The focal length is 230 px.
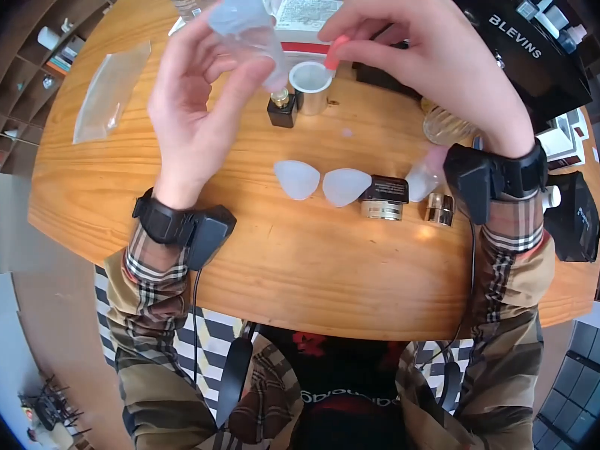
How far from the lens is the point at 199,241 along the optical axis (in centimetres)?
20.0

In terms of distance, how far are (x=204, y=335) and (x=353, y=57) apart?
1.248 m

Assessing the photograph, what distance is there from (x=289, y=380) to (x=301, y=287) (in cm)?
18.5

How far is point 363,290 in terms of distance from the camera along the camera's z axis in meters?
0.248

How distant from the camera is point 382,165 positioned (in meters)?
0.249

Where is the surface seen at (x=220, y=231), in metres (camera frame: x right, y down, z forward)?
(-0.070, 0.006, 0.197)

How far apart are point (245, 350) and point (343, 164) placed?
38.2 centimetres

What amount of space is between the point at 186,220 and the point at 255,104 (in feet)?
0.535

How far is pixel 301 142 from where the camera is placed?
0.830ft

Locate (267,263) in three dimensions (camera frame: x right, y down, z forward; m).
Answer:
(-0.037, 0.043, 0.254)

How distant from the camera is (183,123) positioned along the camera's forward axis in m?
0.125

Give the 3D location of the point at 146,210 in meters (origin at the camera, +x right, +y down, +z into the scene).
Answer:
(-0.134, -0.013, 0.169)

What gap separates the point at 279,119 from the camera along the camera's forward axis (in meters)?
0.233

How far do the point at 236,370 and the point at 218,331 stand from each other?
0.744 meters

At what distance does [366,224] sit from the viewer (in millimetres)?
249

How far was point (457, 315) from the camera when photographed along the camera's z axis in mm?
239

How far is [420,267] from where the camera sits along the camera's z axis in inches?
9.60

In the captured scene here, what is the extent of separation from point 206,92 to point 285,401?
1.251ft
